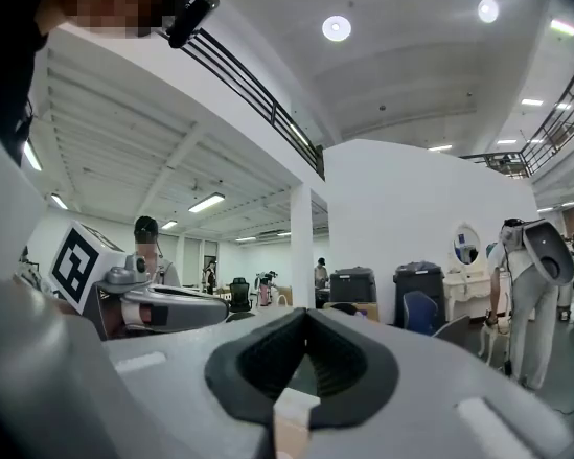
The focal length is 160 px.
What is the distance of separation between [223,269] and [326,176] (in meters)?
4.63

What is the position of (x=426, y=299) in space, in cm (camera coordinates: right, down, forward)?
(129.5, 66.9, 106.9)

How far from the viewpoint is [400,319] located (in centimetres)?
134.3

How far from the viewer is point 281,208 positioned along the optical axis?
150.32 inches

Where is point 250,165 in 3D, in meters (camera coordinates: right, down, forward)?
(-0.536, -0.914, 2.165)

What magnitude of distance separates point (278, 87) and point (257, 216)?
10.398ft

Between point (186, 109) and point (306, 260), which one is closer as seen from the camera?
point (186, 109)

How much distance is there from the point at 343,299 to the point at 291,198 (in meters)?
1.55

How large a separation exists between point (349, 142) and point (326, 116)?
1929 millimetres

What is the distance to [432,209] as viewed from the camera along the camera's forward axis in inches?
69.76

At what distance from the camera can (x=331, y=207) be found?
2.78 metres

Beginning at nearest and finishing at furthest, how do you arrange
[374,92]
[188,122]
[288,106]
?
[188,122], [288,106], [374,92]

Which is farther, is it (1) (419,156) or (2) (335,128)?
(2) (335,128)

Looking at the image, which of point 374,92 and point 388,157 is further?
point 374,92

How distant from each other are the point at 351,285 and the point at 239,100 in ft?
7.89

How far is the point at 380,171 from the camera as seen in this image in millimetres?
2325

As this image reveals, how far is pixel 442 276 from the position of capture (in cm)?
116.3

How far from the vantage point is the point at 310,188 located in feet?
7.63

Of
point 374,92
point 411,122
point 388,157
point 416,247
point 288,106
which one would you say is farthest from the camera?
point 411,122

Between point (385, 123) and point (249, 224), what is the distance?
5.65 metres

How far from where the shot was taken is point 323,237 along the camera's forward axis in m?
5.25

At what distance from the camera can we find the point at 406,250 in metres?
1.94

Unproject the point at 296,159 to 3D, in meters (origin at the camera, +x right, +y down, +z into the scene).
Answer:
(0.120, -0.993, 2.112)
